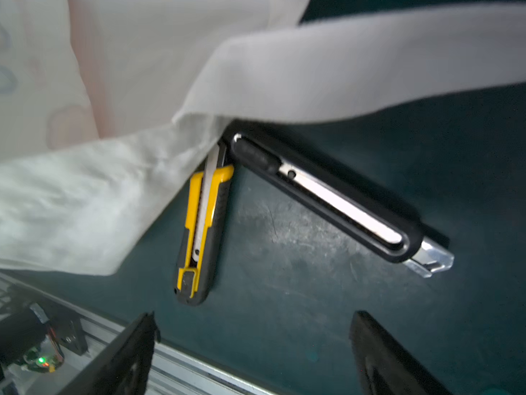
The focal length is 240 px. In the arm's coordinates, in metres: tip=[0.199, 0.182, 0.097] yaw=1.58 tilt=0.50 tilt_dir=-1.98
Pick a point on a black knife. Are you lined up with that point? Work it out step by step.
Black knife: at (333, 199)
Spot straight below the gripper: (308, 238)
Offset right in the picture ≈ 0.015 m
Offset up in the picture ≈ 0.031 m
Picture right, in the arm's axes = (cos(yaw), sin(yaw)) = (cos(1.58), sin(1.58)) = (-0.009, 1.000)
Picture up, in the arm's axes = (-sin(yaw), cos(yaw)) = (-1.000, -0.009)
Move = offset right × picture right + offset up × picture up = 0.015 × (-0.009, 1.000) + 0.031 × (-1.000, -0.009) = (-0.031, 0.015) m
Goal = tip + move = (0.199, 0.182) + (-0.031, 0.015) = (0.168, 0.197) m
Distance to move = √((-0.031)² + 0.015²) = 0.034 m
Lined up (within 0.02 m)? 0.034 ≥ 0.02, so no
